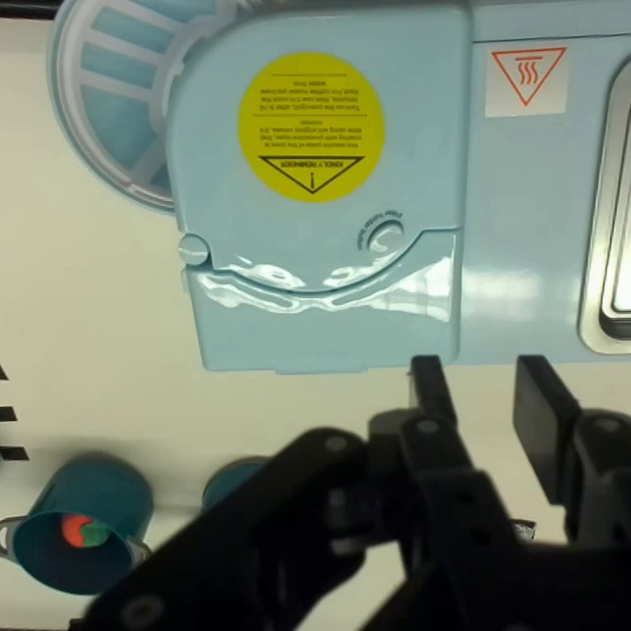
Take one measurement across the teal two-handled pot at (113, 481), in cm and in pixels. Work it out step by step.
Real span ≈ 15.0 cm
Edges: (35, 579), (140, 473)
Apparent span = √((140 - 35)² + (579 - 473)²) = 149 px
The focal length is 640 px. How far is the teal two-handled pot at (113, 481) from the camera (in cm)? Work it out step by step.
Depth = focal length · real span / apparent span = 640 · 15.0 / 149 = 64.4 cm
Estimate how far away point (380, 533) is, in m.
0.123
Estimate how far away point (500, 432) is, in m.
0.643
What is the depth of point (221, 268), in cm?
33.0
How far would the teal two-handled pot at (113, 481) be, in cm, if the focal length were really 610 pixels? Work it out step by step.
Depth = focal length · real span / apparent span = 610 · 15.0 / 149 = 61.4 cm
